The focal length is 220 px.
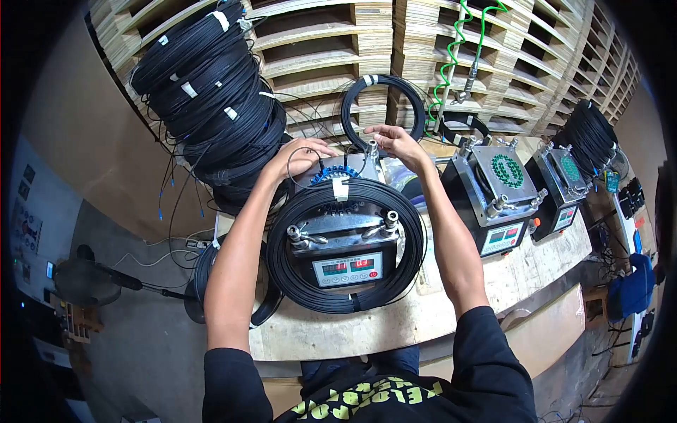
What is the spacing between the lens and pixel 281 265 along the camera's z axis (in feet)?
1.327

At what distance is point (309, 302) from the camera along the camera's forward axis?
44.8 cm

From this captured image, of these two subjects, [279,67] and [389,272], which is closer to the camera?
[389,272]

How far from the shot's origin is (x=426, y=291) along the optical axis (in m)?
0.578

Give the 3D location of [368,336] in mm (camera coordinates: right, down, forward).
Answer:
(75, 341, 535)

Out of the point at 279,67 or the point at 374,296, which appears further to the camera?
the point at 279,67

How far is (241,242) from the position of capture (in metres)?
0.295

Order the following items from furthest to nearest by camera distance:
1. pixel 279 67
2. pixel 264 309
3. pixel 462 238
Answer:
pixel 279 67
pixel 264 309
pixel 462 238

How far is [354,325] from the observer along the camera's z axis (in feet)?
1.807

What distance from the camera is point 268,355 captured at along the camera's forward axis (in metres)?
0.507

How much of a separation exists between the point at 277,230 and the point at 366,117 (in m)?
0.686

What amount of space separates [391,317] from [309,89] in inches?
32.08

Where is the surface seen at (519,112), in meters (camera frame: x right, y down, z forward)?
(1.002, -0.577, 0.807)

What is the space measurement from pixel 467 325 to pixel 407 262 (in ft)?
0.650

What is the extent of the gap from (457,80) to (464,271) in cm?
84.3

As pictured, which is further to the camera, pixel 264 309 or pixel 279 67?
pixel 279 67

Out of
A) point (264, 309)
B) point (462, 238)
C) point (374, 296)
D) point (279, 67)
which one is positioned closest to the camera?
point (462, 238)

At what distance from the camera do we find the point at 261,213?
0.336 m

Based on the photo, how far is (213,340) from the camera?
0.215m

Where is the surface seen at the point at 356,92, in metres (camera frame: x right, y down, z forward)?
(0.049, -0.433, 0.677)

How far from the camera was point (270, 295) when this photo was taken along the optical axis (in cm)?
54.7

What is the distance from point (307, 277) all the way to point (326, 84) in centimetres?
67.2

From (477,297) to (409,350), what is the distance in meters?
0.419
